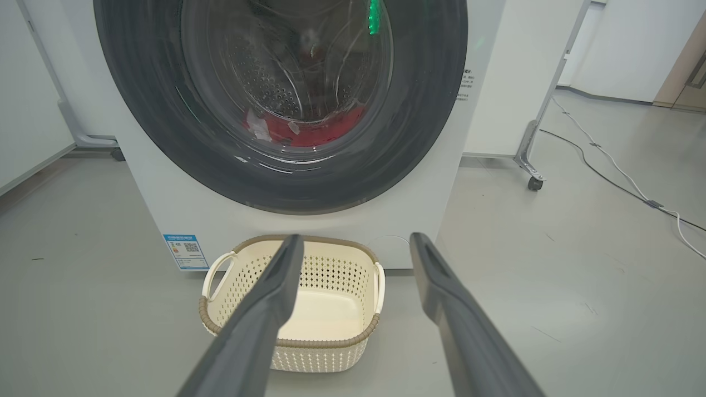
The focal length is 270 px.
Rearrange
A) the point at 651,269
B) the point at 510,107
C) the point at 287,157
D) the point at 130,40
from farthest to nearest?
1. the point at 510,107
2. the point at 651,269
3. the point at 287,157
4. the point at 130,40

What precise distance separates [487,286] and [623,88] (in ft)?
9.609

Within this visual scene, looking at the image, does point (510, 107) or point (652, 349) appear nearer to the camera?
point (652, 349)

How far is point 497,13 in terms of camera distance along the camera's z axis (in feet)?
1.160

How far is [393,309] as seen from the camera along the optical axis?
1.764 feet

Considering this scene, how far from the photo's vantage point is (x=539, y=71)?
0.892 m

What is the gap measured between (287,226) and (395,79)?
30.1 cm

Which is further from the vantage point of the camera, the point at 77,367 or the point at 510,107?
the point at 510,107

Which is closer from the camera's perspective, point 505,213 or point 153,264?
point 153,264

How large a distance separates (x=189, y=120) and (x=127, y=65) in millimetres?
84

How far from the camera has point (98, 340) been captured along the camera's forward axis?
1.331ft

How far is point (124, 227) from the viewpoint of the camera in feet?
2.005

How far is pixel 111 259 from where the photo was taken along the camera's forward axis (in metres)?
0.529

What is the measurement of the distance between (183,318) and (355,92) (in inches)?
18.84

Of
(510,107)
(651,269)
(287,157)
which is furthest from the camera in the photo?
(510,107)

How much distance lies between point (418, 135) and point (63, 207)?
83.8 centimetres

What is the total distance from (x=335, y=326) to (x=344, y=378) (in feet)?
0.266

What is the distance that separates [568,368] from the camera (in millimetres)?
417

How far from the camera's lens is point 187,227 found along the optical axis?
47.6cm

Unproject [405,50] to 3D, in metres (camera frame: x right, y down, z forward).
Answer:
(0.068, -0.187, 0.349)

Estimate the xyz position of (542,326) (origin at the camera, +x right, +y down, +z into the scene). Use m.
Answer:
(0.350, 0.236, 0.477)

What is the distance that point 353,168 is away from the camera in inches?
16.26

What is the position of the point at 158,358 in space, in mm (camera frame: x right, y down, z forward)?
(-302, 250, 401)
